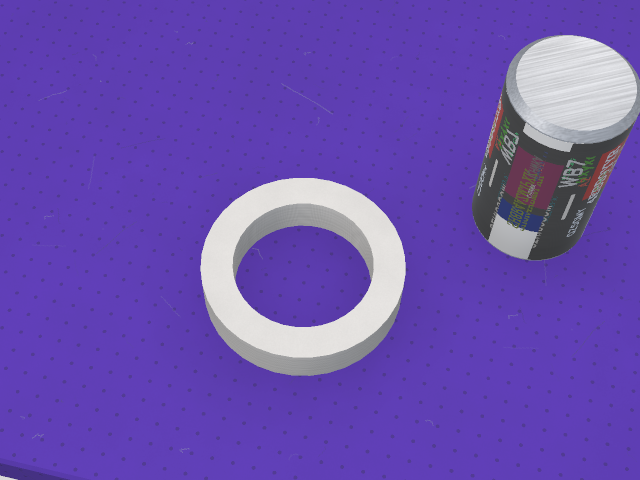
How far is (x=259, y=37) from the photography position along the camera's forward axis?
0.666 metres

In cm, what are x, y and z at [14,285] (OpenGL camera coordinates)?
(-16.9, -2.5, -57.3)

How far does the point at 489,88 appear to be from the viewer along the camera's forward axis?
649 mm

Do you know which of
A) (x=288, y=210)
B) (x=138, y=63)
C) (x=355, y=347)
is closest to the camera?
(x=355, y=347)

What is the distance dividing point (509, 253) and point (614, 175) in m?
0.090

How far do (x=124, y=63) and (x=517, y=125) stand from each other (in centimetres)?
27.4

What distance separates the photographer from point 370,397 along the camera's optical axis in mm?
544

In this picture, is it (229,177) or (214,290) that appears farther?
(229,177)

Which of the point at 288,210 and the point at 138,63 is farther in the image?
the point at 138,63

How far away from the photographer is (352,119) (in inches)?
24.98

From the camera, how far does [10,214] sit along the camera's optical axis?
0.596m

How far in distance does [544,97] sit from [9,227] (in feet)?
1.009

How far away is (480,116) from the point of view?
2.092 ft

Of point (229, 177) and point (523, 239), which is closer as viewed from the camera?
point (523, 239)

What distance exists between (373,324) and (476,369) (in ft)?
0.206

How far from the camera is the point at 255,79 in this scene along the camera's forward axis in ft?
2.128

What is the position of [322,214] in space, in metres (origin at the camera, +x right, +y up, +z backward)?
(0.001, 0.014, -0.582)

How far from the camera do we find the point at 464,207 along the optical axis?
0.604 metres

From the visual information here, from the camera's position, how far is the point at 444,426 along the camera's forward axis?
0.536 meters

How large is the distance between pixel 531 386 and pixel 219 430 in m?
0.166

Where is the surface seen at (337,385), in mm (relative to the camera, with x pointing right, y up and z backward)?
(9, -77, -547)

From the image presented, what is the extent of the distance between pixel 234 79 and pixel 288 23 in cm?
5.7

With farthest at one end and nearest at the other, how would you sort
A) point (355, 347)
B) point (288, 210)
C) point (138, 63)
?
point (138, 63)
point (288, 210)
point (355, 347)
